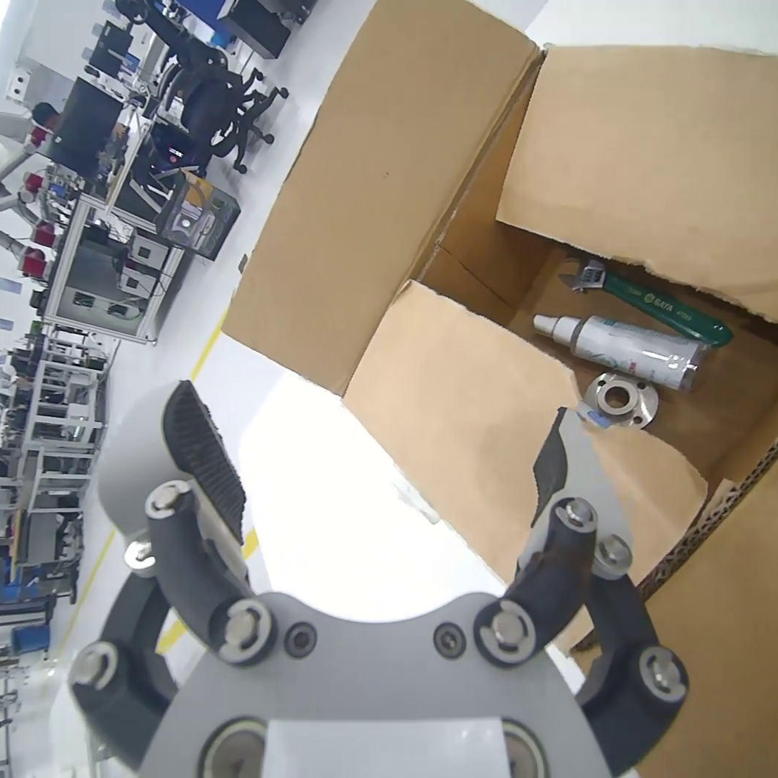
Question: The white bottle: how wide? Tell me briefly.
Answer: I'd estimate 3.8 cm.

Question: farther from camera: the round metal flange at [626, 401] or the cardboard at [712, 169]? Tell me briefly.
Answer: The round metal flange.

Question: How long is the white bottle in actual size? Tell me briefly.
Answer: 13.9 cm end to end.

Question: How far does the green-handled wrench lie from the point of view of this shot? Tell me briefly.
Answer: It's about 28.7 cm away.

